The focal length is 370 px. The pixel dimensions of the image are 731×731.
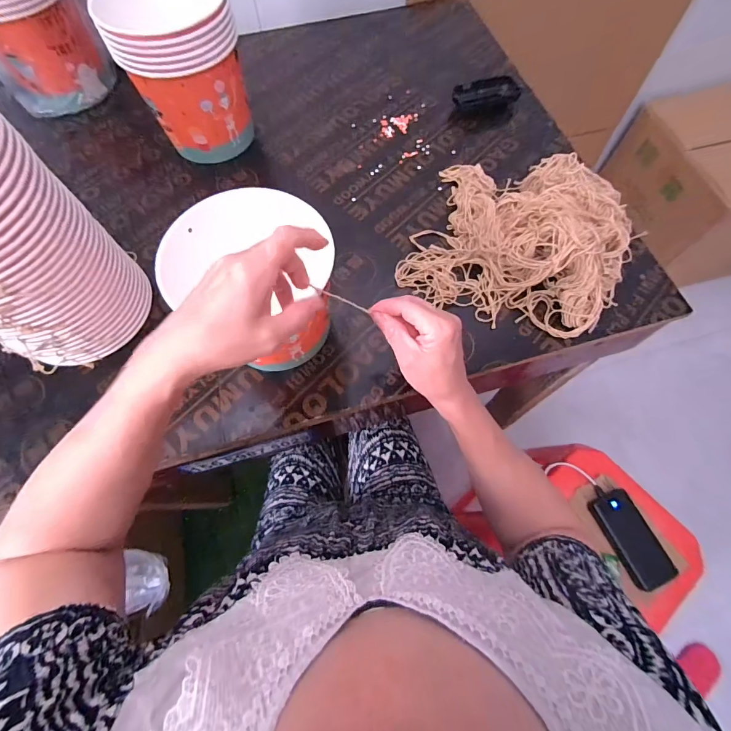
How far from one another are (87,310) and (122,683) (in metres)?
0.354

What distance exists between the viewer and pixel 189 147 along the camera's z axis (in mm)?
557

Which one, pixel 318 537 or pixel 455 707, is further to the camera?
pixel 318 537

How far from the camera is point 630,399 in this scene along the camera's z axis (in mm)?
1333

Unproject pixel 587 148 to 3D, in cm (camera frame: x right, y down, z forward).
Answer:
(88.8, -86.6, 144.8)

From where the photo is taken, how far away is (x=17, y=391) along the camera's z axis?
44.2 centimetres

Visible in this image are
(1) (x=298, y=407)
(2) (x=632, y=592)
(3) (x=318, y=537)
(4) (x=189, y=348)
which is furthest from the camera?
(2) (x=632, y=592)

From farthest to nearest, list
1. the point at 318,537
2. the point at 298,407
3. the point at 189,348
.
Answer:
1. the point at 298,407
2. the point at 318,537
3. the point at 189,348

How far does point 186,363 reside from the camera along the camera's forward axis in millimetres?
247

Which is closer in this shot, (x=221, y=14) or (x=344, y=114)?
(x=221, y=14)

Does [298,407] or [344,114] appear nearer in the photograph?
[298,407]

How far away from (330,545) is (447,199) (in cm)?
49.1

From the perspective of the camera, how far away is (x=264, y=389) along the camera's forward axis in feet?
1.428

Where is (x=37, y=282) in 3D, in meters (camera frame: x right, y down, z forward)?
(-0.312, -0.079, 0.351)

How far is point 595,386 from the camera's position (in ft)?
4.518

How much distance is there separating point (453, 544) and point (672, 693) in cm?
16.1

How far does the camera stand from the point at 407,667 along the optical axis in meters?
0.211

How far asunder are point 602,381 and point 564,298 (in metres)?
1.123

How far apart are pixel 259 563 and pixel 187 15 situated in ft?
2.068

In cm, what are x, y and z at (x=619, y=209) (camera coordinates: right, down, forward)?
(31.5, -19.3, 44.9)

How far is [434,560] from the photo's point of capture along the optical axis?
0.995ft

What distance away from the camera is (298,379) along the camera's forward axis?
1.447ft

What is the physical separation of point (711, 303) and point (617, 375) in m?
0.400
